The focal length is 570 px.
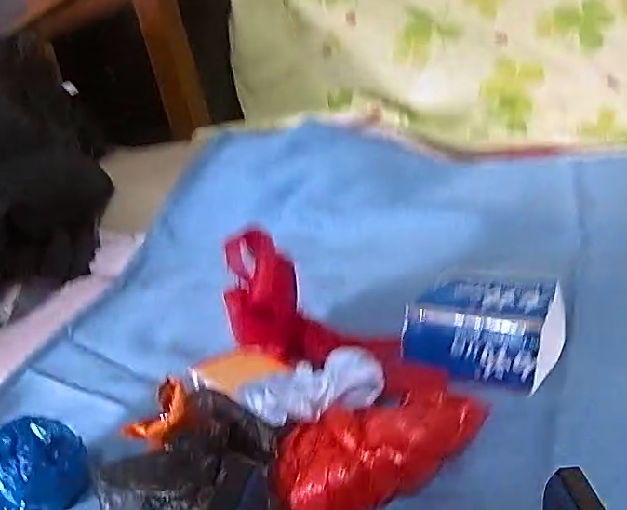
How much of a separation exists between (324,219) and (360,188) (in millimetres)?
62

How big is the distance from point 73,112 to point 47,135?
13.4cm

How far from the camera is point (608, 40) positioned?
744 mm

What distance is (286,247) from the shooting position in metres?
0.61

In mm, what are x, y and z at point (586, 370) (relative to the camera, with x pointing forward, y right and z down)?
(303, 159, 66)

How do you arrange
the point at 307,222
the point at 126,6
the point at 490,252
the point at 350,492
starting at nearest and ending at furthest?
the point at 350,492 → the point at 490,252 → the point at 307,222 → the point at 126,6

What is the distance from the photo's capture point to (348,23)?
2.886ft

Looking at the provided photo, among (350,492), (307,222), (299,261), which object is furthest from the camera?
(307,222)

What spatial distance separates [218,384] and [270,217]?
0.38 meters

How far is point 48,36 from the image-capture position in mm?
1102

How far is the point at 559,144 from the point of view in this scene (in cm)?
72.3

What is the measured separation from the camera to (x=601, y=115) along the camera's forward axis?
72.4 cm

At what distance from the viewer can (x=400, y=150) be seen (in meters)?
0.72

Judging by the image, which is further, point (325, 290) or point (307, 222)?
point (307, 222)

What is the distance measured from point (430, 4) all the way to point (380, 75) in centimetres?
16.3

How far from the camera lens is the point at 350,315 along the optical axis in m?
0.45

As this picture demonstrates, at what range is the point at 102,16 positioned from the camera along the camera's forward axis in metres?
1.03

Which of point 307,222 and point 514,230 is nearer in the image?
point 514,230

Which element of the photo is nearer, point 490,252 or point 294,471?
point 294,471

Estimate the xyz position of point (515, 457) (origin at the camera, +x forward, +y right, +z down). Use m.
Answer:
(0.266, 0.102, 0.103)

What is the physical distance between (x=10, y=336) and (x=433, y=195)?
1.813 ft

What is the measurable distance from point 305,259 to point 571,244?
0.26 metres

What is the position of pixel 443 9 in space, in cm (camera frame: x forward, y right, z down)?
(87.8, 20.2, -41.5)
